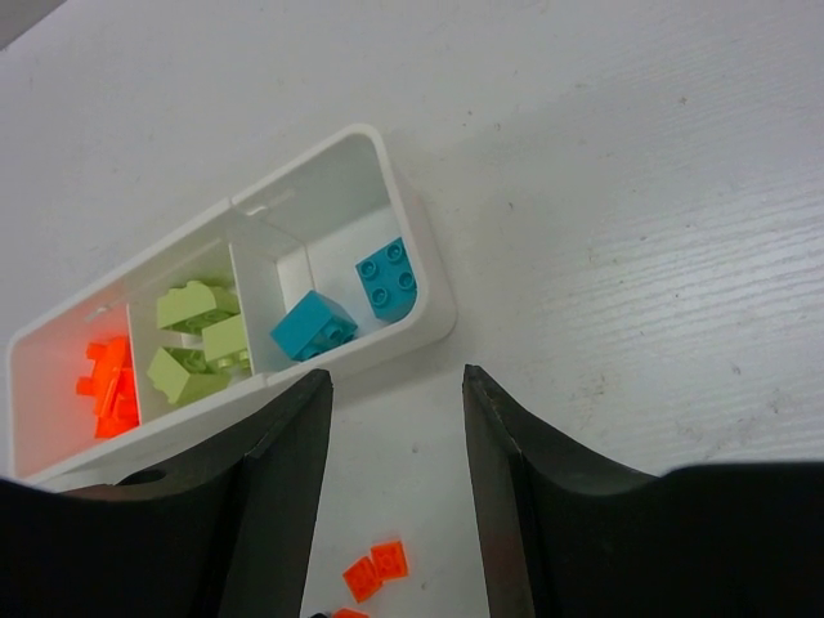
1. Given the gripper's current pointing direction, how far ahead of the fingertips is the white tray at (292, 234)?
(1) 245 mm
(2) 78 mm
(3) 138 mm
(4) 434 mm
(3) 138 mm
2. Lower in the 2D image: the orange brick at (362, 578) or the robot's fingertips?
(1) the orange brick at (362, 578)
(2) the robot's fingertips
(1) the orange brick at (362, 578)
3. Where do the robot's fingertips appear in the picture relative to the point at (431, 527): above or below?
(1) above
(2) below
(1) above
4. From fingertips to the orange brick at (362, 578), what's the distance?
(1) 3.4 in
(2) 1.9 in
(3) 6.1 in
(3) 6.1 in
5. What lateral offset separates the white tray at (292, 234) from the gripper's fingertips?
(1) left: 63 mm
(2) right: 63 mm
(1) left: 63 mm
